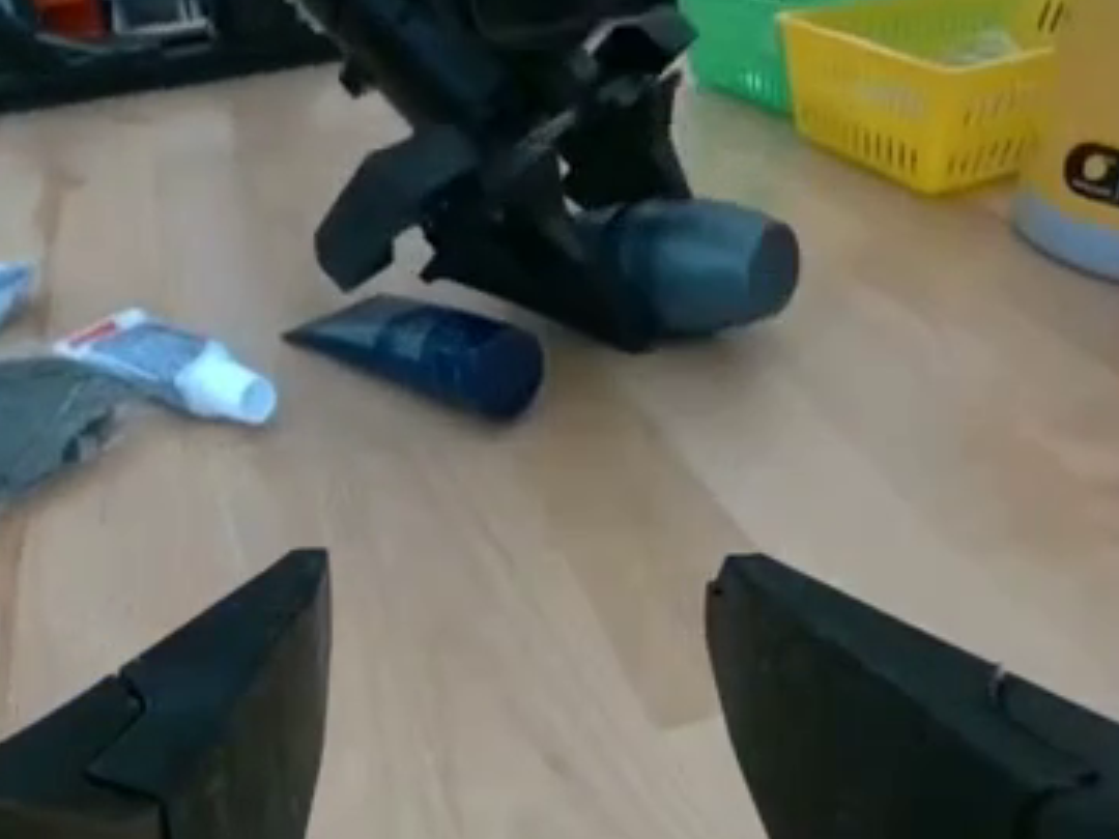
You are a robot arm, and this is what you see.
How wide must the gripper open to fit around the dark blue tube near column 414, row 358? A rough figure will do. Reply in plain English. Answer: The dark blue tube near column 414, row 358 is roughly 29 millimetres across.
I'd like the distance from the camera to the dark grey oblong bottle. A rough figure will do. Reply in plain English. Answer: The dark grey oblong bottle sits 324 millimetres from the camera.
What's the spatial distance between the dark grey oblong bottle near column 710, row 268 and the white tube near column 160, row 368? A rough figure will do. Reply in plain English. Answer: A straight line from the dark grey oblong bottle to the white tube near column 160, row 368 would be 181 millimetres long.
what depth is the white tube near column 160, row 368 at
A rough figure will do. Reply in plain English. Answer: The camera is separated from the white tube near column 160, row 368 by 334 millimetres.
